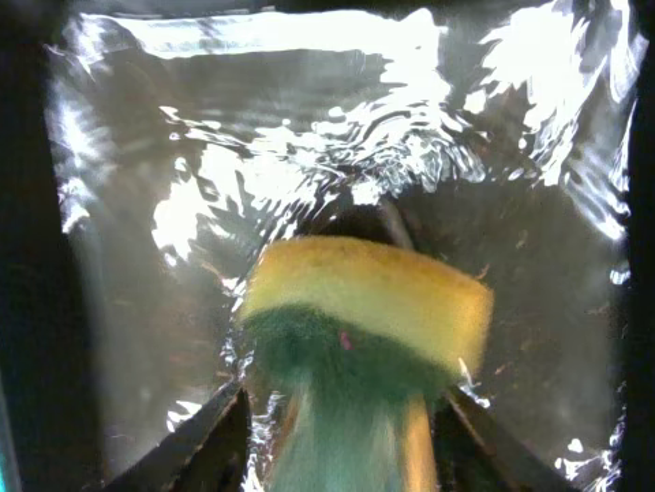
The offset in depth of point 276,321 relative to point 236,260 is -39 millimeters.
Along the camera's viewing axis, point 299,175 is 138 millimeters out.
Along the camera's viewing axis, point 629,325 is 135 millimeters out.
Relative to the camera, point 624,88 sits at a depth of 122 millimeters.
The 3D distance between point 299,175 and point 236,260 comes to 34 millimeters.
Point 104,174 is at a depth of 143 millimeters.
